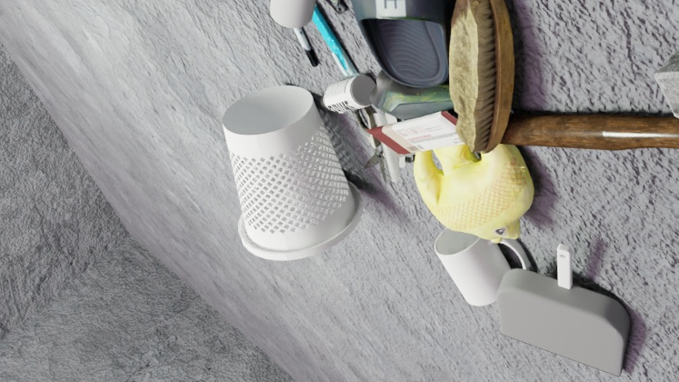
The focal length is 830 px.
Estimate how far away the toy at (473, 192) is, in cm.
96.0
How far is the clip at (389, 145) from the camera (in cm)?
106.4
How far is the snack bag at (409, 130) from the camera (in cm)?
94.2
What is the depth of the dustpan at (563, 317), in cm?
100.7
